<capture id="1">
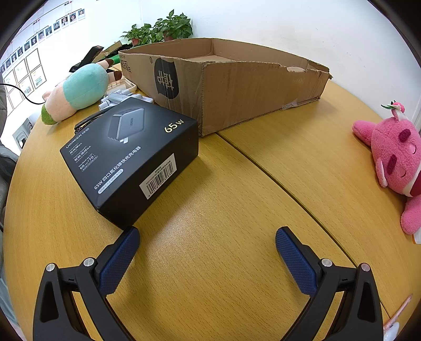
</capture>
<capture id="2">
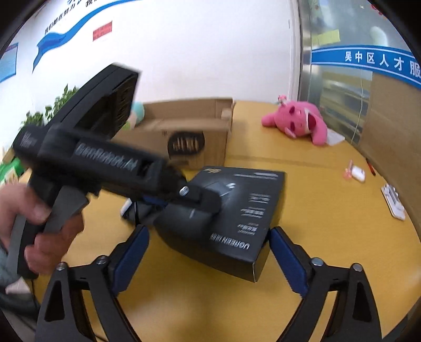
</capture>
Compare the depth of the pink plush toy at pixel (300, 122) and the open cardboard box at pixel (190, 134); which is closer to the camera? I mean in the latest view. The open cardboard box.
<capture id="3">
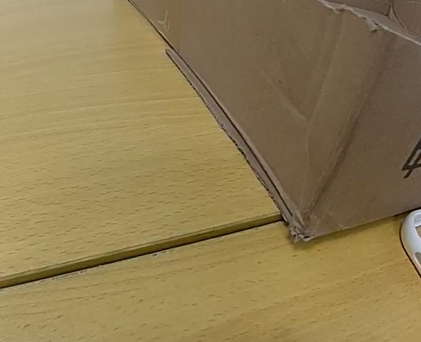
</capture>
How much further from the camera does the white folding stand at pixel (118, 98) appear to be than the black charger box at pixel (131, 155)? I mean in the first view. About 110 mm.
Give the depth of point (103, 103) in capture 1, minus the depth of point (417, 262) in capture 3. 62 mm.
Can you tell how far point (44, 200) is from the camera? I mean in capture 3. About 139 mm.
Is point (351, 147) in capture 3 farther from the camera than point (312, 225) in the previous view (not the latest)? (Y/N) N.
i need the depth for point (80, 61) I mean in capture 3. About 228 mm.
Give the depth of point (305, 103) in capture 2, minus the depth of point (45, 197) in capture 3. 337 mm.
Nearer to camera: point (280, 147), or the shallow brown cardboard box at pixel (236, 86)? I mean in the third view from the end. The shallow brown cardboard box at pixel (236, 86).
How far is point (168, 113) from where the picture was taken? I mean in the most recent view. About 196 mm.
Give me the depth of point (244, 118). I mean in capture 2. About 585 mm.
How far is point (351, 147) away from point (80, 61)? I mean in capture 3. About 185 mm.
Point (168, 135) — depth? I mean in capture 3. About 181 mm.
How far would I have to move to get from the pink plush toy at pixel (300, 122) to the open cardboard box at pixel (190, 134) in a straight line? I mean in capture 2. About 346 mm.
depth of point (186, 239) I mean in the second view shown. About 122 mm.
